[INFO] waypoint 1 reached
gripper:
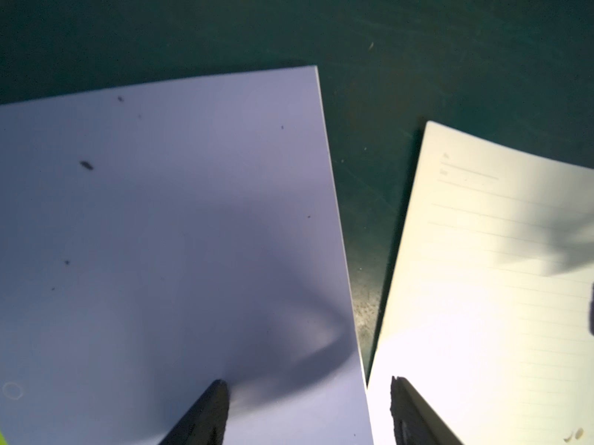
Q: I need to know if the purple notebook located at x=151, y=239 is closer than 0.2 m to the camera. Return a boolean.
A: True
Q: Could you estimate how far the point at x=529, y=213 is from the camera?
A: 0.119 m
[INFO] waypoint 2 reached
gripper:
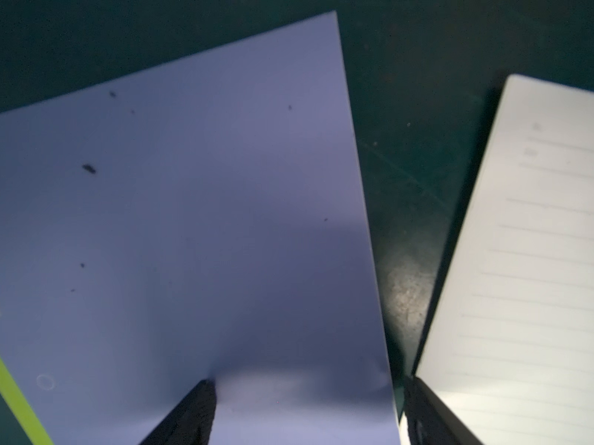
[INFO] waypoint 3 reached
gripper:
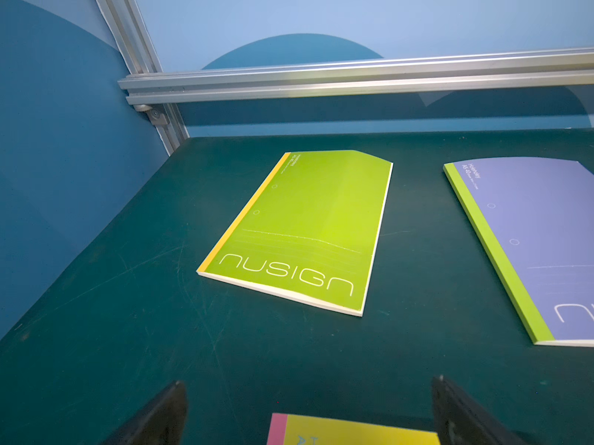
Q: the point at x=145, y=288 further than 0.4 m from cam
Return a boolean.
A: False
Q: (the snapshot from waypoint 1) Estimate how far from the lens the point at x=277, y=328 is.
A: 0.110 m
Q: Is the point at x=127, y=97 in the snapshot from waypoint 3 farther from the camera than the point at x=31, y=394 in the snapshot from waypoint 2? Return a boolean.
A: True
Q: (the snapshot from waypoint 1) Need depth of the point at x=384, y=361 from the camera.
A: 0.119 m
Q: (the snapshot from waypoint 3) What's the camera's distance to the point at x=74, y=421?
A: 0.159 m
